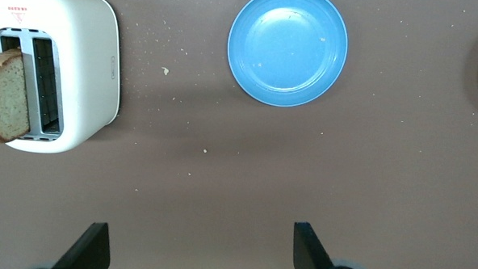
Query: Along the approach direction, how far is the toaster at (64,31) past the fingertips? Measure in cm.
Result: 23.9 cm
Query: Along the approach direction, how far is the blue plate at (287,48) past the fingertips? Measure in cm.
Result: 38.5 cm
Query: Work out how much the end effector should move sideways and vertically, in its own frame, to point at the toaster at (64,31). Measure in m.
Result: left: 0.189 m and up: 0.142 m
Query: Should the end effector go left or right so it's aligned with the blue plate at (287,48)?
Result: right
